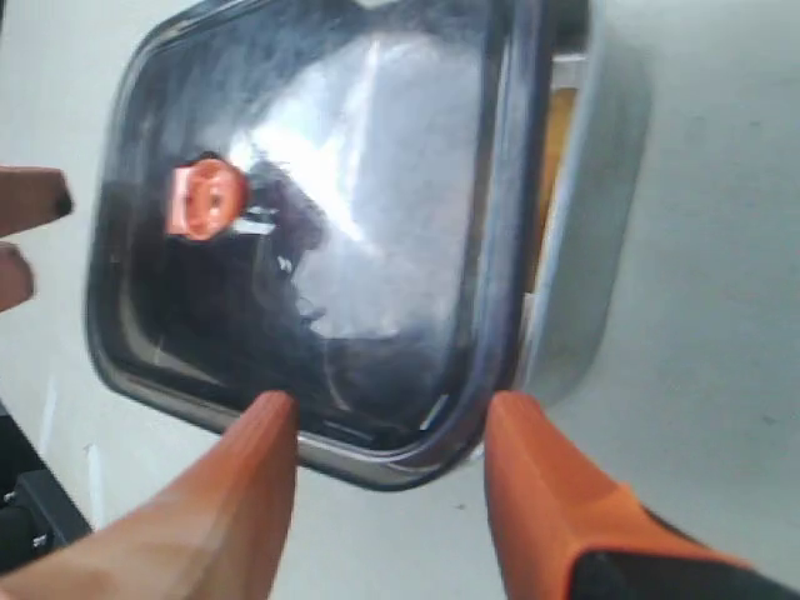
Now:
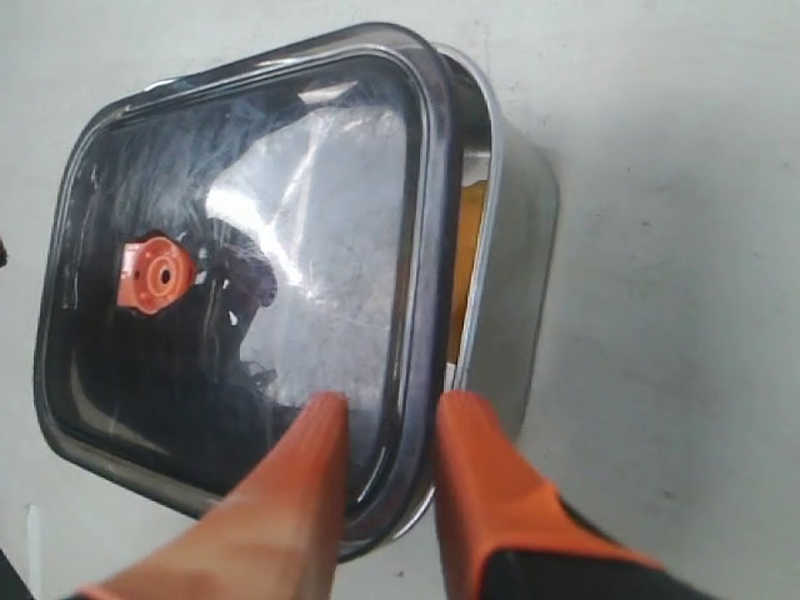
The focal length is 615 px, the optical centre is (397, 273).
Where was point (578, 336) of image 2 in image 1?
[667, 253]
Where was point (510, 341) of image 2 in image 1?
[595, 256]
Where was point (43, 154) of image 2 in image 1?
[88, 95]
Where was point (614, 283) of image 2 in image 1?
[713, 191]
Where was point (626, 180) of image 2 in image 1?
[731, 74]
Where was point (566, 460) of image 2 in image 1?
[651, 387]
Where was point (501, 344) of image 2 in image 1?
[586, 257]
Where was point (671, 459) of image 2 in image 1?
[777, 383]
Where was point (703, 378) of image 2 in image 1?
out of view
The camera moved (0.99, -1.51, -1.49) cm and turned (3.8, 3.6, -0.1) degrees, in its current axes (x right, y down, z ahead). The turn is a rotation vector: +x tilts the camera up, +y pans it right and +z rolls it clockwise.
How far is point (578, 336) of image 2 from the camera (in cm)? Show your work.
In image 1: (667, 253)
Lens distortion: small
Without the rotation = (667, 253) rotated by (-3.8, -3.6, 0.1) degrees = (622, 294)
Disparity in x = 622 - 578 = 44 px
Pixels from centre = 622 - 397 = 225 px
Depth = (focal length × move right - pixels from centre × move ahead) / disparity = (615 × 0.99 - 225 × (-1.49)) / 44 = (608.85 - (-335.25)) / 44 = 944.1 / 44 = 21.5 cm
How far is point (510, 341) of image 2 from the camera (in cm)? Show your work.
In image 1: (595, 256)
Lens distortion: small
Without the rotation = (595, 256) rotated by (-3.8, -3.6, 0.1) degrees = (553, 297)
Disparity in y = 297 - 341 = -44 px
Pixels from centre = 297 - 273 = 24 px
Depth = (focal length × move down - pixels from centre × move ahead) / disparity = (615 × (-1.51) - 24 × (-1.49)) / (-44) = (-928.65 - (-35.76)) / (-44) = -892.89 / (-44) = 20.3 cm
